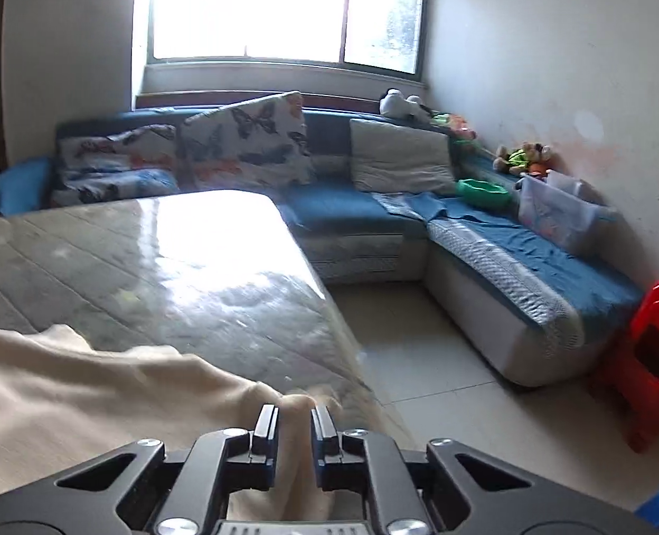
### Answer this for the image: the cover seen at (166, 271) closer to the camera than the garment seen at (45, 409)? Answer yes or no.
no

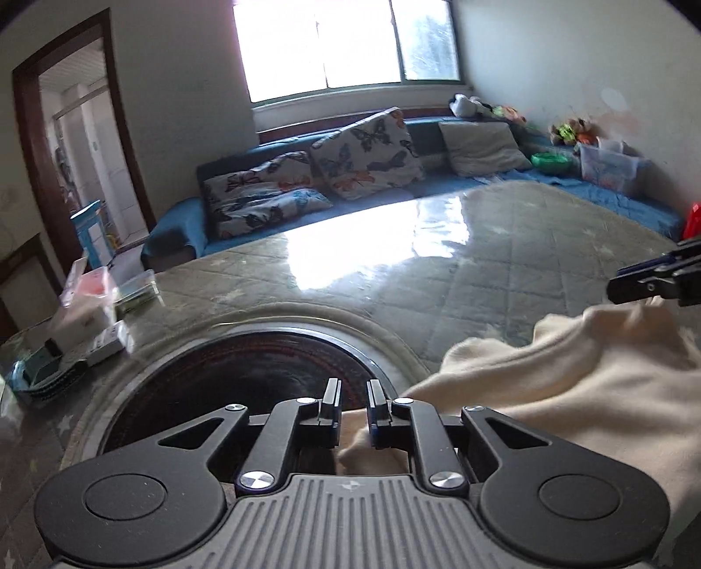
### Answer this for the image: the surface at (343, 90) closer to the camera than the surface at (355, 145)? Answer yes or no.
no

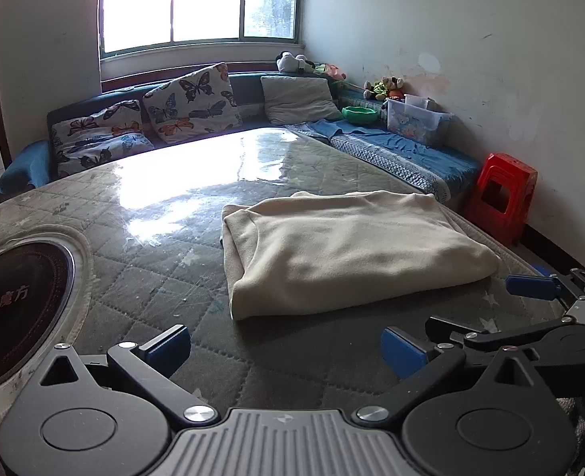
### Answer this for the image: the red plastic stool seen at (501, 199) closer to the camera than the surface at (438, 105)? Answer yes or no.
yes

